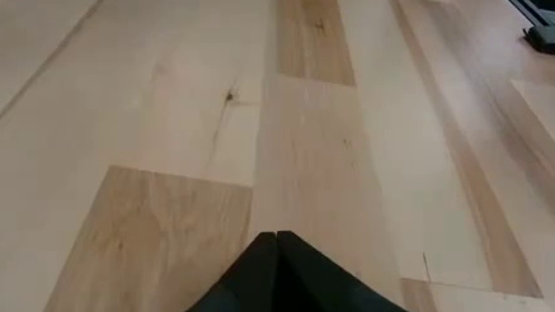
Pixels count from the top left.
What distance separates pixel (186, 280) from the camera?
About 3.6 in
Checking: how far is pixel (551, 185) from pixel (358, 89)?
About 2.9 in
Which sits closer to the camera, pixel (149, 255) or pixel (235, 141), in this frame?
Pixel (149, 255)
